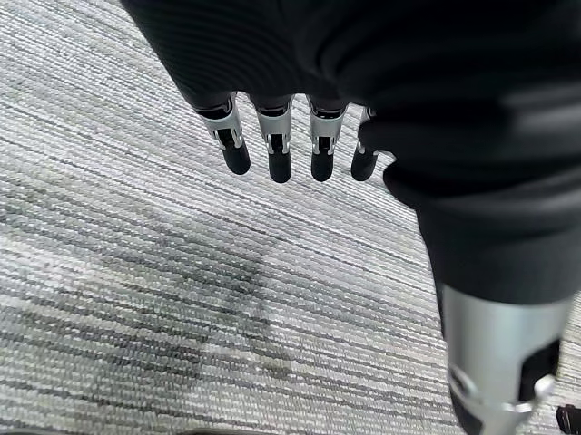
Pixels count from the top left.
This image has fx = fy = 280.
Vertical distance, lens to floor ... 232 millimetres
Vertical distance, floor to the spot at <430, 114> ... 207 millimetres
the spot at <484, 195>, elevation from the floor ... 206 millimetres
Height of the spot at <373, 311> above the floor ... 0 millimetres
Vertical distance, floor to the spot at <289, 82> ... 178 millimetres
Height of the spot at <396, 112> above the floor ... 201 millimetres
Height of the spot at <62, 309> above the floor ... 0 millimetres
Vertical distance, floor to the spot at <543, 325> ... 198 millimetres
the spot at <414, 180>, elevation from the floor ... 196 millimetres
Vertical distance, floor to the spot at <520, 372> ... 189 millimetres
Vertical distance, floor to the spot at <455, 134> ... 209 millimetres
